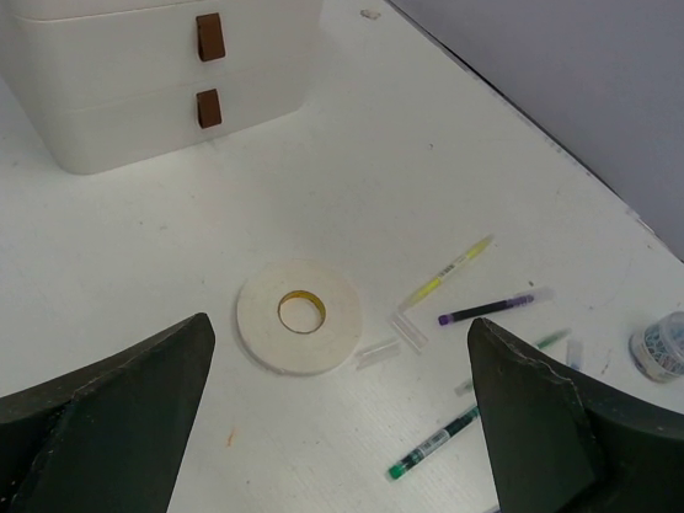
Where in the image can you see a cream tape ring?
(298, 316)

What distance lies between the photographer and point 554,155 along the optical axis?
2.131ft

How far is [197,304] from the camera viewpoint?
0.41 metres

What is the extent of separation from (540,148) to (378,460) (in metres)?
0.48

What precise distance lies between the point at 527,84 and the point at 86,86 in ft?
1.89

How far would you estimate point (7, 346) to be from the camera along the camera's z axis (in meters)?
0.36

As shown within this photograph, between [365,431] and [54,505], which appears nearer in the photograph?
[54,505]

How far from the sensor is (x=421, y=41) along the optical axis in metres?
0.72

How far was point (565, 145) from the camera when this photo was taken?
694 mm

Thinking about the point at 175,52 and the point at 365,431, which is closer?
the point at 365,431

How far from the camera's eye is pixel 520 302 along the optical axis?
490 millimetres

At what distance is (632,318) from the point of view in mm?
520

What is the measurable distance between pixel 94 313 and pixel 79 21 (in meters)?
0.21

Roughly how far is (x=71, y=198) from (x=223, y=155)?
147mm

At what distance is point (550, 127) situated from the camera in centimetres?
69.8

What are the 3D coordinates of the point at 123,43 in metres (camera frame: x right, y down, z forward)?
(-0.167, -0.162, 0.377)

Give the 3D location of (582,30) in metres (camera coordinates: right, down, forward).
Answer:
(0.307, -0.289, 0.609)

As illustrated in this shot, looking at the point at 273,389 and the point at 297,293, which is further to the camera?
the point at 297,293
